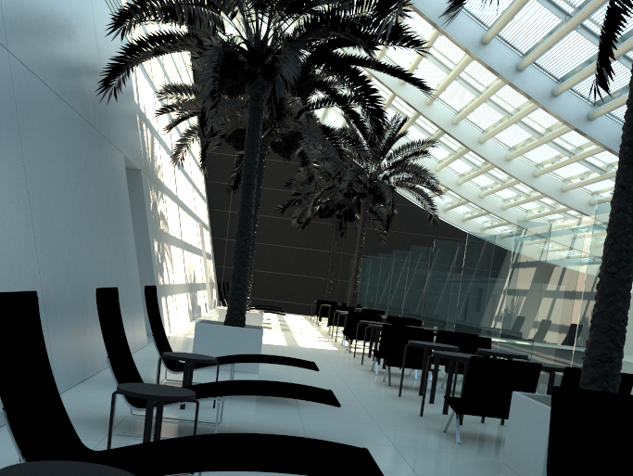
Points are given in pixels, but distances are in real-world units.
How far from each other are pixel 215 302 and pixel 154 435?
1117 inches

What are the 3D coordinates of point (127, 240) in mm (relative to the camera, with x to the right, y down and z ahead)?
(-3094, 49, 13309)

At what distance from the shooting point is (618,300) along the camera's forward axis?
263 inches

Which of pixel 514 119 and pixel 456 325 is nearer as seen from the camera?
pixel 456 325

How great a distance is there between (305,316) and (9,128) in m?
28.1

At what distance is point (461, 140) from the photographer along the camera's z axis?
2480 cm

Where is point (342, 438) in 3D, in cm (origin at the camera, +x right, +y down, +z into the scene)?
(24, 184, 732)

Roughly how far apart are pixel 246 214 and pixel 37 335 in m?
7.87

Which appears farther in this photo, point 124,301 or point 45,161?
point 124,301

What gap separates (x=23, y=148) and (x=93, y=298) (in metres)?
2.67

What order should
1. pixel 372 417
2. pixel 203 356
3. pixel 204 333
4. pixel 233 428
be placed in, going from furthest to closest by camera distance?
pixel 204 333 → pixel 372 417 → pixel 203 356 → pixel 233 428

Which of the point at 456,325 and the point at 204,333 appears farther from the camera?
the point at 456,325

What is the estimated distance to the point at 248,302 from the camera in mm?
18053

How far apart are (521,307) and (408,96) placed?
45.3ft

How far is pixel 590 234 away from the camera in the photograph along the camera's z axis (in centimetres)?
1051

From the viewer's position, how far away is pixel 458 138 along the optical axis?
2481cm

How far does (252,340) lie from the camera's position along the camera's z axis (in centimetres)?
1168

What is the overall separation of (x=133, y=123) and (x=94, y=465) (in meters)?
13.3

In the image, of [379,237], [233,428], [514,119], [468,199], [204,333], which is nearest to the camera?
[233,428]

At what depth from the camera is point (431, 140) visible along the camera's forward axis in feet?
83.3

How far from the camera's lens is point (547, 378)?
11120 mm

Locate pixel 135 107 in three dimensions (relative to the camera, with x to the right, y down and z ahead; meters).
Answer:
(-3.58, -2.53, 16.52)

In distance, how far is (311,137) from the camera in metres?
16.5
